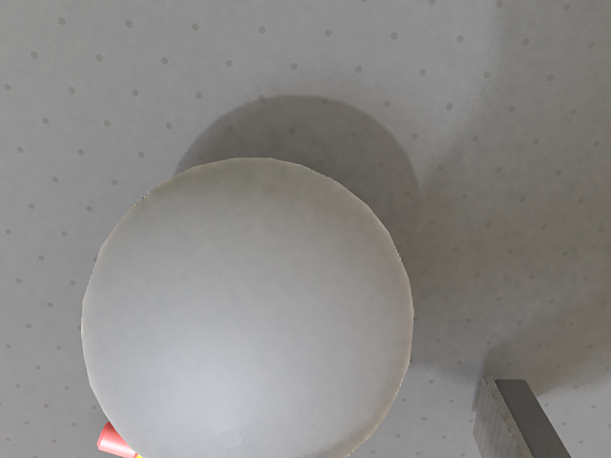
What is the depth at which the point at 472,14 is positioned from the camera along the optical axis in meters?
0.093

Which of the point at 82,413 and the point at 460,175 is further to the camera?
the point at 82,413

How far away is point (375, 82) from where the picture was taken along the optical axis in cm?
9.8

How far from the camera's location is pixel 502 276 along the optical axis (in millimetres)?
115

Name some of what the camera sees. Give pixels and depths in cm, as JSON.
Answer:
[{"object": "ball", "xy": [247, 316], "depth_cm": 5.9}]

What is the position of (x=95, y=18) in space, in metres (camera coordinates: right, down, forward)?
(-0.041, -0.041, 0.093)

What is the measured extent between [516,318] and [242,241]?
0.087 meters

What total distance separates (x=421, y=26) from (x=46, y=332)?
0.115m

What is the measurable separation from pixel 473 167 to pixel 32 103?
95 millimetres

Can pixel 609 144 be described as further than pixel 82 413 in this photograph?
No

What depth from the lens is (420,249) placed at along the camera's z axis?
11.3 centimetres

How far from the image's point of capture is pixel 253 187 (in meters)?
0.068

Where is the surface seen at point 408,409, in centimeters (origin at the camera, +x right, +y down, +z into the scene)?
(2.8, 5.0, 13.2)

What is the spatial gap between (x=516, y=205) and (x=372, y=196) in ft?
0.108

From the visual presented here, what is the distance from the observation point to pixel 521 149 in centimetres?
10.3

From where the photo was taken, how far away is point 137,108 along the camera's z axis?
3.94 inches

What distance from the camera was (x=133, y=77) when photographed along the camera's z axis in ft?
0.321
